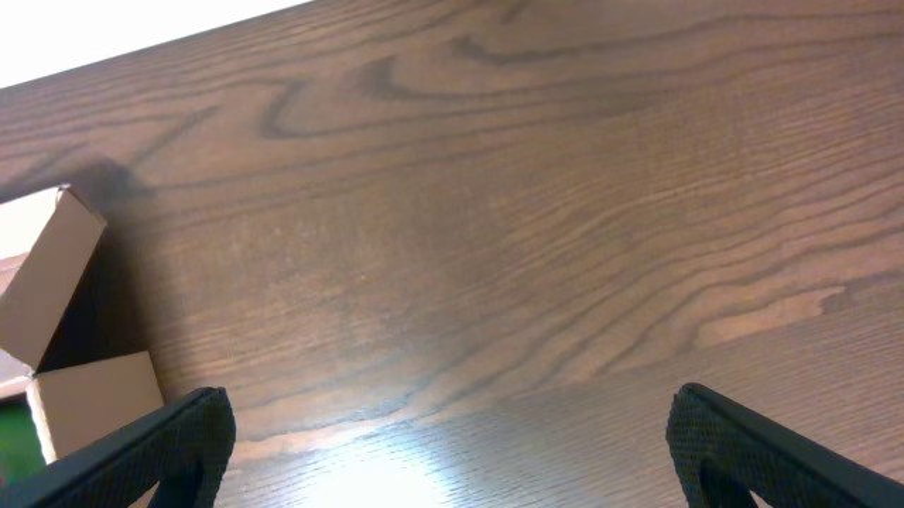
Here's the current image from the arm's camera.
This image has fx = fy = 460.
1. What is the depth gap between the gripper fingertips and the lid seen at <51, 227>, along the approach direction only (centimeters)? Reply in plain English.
Looks like 21.0 cm.
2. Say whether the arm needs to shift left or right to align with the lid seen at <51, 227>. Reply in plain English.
Left!
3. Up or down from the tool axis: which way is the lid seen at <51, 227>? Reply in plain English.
You'd move down.
